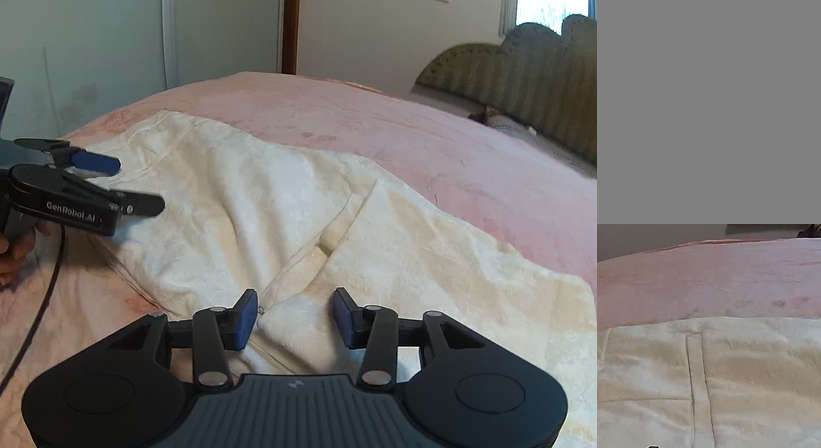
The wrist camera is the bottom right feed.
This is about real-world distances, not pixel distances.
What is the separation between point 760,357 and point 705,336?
0.148 feet

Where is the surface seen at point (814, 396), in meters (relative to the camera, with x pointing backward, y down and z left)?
(-0.175, 0.036, -0.062)

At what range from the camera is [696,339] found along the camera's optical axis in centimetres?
22.3

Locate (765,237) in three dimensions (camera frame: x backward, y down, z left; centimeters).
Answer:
(-141.5, -47.7, -25.3)

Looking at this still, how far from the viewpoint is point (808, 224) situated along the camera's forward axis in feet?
4.461

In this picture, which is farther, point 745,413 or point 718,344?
point 718,344

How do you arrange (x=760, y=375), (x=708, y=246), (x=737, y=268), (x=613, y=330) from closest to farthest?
1. (x=760, y=375)
2. (x=613, y=330)
3. (x=737, y=268)
4. (x=708, y=246)

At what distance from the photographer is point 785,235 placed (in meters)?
1.402

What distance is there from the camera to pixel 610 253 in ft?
4.859

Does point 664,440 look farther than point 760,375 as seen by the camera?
No

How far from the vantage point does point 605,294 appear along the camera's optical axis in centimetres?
43.2

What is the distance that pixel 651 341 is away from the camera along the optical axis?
0.748ft

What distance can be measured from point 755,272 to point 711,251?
6.76 inches

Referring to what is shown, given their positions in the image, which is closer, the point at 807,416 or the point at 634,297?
the point at 807,416

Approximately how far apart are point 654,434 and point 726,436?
0.041m

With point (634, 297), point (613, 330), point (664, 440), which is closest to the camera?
point (664, 440)

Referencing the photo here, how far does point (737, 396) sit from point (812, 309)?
0.185 meters

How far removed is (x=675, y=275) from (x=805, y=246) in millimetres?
277

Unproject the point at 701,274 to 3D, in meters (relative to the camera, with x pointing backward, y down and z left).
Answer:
(-0.478, -0.096, 0.014)

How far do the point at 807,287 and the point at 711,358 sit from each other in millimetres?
232

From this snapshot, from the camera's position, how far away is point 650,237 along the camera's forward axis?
4.738 ft

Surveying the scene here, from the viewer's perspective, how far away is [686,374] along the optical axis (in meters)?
0.202

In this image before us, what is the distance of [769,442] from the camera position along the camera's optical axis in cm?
14.9
